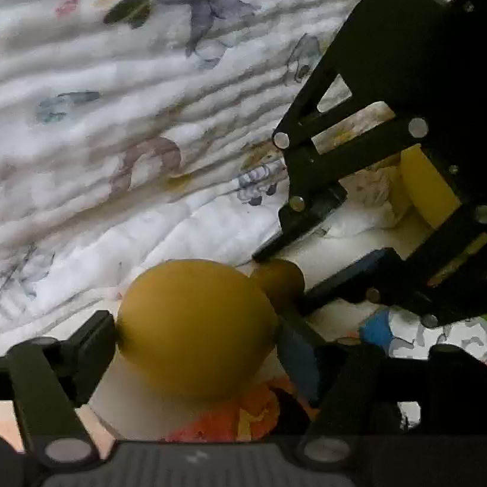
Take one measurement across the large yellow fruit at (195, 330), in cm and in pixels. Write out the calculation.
Physical span ≈ 5.0 cm
Edge pixels: (184, 396), (208, 261)
Span in the image = √((208 − 184)² + (396 − 261)²) = 137 px
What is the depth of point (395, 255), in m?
0.169
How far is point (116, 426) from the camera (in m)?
0.156
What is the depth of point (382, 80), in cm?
13.5
